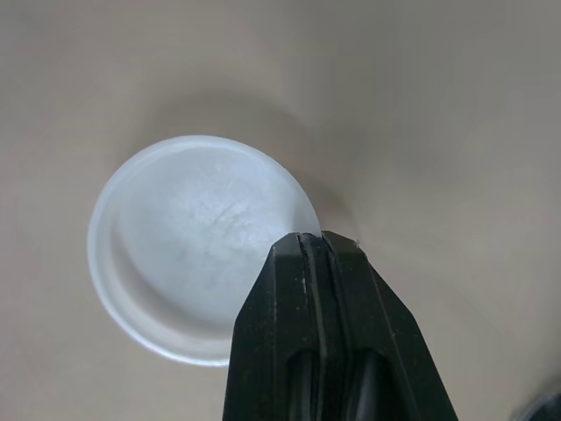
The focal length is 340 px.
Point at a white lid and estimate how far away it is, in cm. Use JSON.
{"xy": [188, 237], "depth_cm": 10.4}
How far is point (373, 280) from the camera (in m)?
0.07
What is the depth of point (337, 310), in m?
0.06
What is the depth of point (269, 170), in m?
0.10
